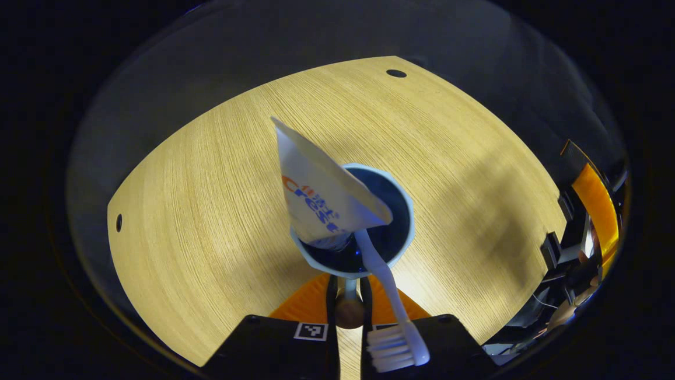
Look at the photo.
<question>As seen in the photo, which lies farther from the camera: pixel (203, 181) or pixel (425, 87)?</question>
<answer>Pixel (425, 87).</answer>
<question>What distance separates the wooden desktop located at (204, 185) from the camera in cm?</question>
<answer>22.4 centimeters.</answer>
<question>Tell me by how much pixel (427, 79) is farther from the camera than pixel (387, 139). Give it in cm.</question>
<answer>9.6 centimeters.</answer>
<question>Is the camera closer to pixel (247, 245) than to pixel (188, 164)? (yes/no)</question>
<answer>Yes.</answer>
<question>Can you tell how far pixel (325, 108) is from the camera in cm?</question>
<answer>28.2 centimeters.</answer>
